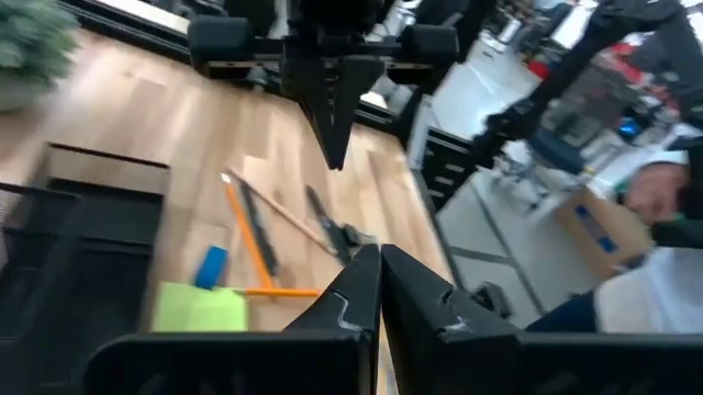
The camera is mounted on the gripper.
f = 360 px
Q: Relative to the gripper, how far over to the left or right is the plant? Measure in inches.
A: Left 12.4 inches.
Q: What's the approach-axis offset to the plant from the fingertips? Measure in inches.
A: 10.8 inches.
